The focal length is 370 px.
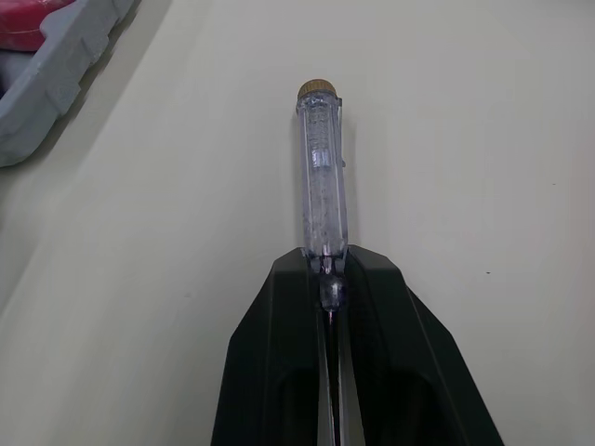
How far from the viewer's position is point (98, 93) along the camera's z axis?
13.2 centimetres

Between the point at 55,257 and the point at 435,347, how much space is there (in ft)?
0.345

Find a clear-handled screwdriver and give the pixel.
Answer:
(323, 172)

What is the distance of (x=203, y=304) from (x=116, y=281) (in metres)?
0.027

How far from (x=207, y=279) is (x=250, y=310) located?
0.034 meters

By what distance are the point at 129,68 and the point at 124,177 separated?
0.050 metres

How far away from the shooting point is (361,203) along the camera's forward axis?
10.8 cm

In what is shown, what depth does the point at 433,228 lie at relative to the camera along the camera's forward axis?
0.343 ft

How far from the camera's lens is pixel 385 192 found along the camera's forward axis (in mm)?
109

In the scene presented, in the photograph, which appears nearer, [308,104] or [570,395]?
[570,395]

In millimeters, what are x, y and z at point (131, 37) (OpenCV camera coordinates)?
(-67, -76, 144)

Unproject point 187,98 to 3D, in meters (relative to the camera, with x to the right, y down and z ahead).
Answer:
(-0.040, -0.046, 0.130)

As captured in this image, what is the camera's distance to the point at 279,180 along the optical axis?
0.370 feet

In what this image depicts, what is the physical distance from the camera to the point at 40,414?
89 millimetres

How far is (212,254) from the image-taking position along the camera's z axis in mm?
104

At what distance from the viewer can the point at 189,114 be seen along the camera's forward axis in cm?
12.6
